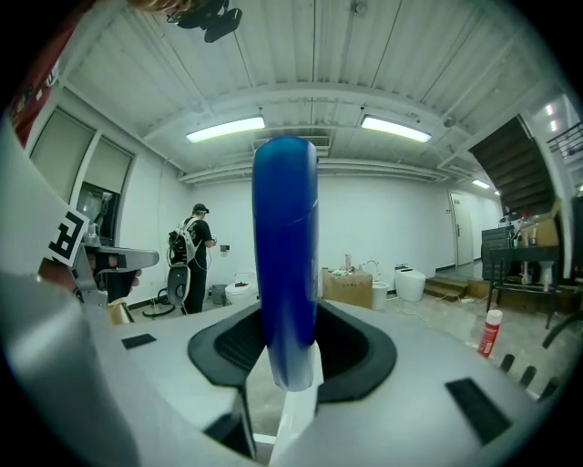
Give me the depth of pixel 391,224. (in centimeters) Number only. 249.9
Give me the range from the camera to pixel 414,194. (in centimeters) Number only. 254.0
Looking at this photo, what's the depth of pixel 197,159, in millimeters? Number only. 2394
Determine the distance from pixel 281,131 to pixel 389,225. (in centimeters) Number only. 270.5
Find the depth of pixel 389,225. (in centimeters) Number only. 250.0
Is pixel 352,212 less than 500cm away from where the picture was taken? Yep.
